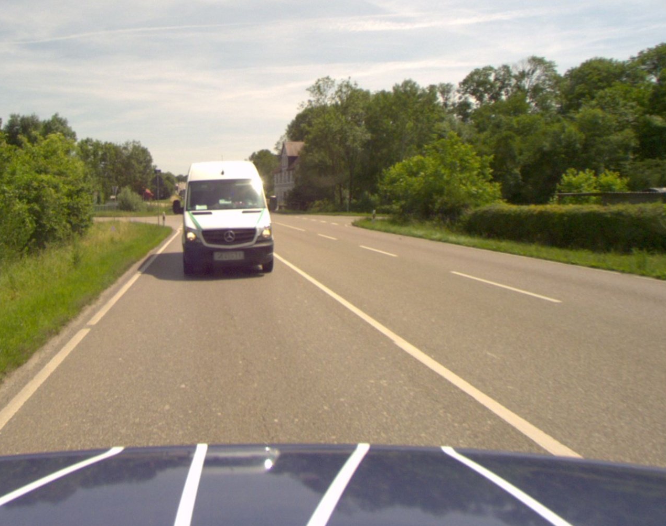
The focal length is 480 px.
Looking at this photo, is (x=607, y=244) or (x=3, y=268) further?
(x=607, y=244)

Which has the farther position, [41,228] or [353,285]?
[41,228]

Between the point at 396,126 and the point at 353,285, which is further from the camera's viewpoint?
the point at 396,126

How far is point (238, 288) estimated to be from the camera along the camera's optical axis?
360 inches

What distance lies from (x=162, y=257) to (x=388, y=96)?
49298 millimetres

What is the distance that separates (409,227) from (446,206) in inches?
87.9

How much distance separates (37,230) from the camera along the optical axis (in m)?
12.8

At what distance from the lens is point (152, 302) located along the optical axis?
7717 millimetres

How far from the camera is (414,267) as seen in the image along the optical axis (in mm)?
12431

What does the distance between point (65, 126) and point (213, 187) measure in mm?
61239

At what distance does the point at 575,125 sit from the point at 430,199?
125 ft

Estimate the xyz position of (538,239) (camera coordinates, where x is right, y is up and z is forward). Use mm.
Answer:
(7169, 1034, 20567)

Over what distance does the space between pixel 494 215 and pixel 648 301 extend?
45.0ft

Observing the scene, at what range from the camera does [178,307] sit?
293 inches

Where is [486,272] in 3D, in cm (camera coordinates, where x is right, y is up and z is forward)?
(324, -14, 1229)

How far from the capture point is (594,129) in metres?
55.7

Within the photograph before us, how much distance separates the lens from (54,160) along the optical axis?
54.1 ft

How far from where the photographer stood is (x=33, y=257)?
13.2 metres

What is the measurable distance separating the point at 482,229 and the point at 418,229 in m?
3.65

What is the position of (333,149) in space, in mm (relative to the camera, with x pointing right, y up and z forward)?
(-451, 15490, 65982)

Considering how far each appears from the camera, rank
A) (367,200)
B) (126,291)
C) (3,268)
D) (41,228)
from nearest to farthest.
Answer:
(126,291), (3,268), (41,228), (367,200)

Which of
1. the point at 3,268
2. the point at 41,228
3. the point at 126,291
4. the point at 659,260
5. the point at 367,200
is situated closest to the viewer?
the point at 126,291

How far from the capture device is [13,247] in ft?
37.2
